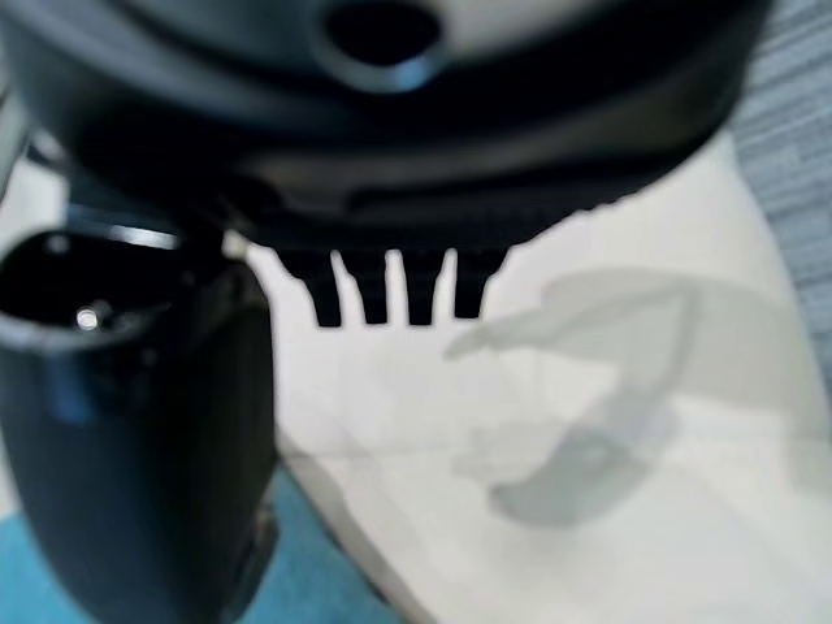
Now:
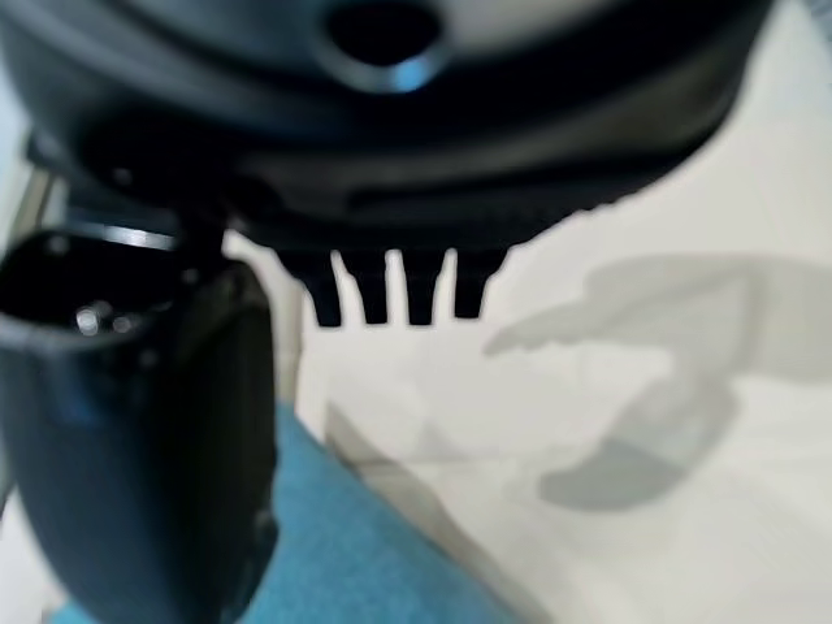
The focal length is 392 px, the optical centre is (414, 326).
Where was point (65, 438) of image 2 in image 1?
on the gripper
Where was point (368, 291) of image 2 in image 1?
on the gripper
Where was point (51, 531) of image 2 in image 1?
on the gripper
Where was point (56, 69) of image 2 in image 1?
on the gripper
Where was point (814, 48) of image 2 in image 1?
hidden
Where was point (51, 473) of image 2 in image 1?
on the gripper
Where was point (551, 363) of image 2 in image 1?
[506, 368]
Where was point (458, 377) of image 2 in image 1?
[417, 378]
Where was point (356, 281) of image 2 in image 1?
on the gripper
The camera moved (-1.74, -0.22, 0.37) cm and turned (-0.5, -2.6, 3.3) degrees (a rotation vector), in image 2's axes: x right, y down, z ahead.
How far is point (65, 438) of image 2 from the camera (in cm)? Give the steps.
Same point in image 1: it moves with the camera, so can't triangulate
Depth by eye ≈ 5.6 cm
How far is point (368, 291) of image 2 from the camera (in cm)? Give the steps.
Same point in image 1: it moves with the camera, so can't triangulate
Depth by eye ≈ 13.6 cm
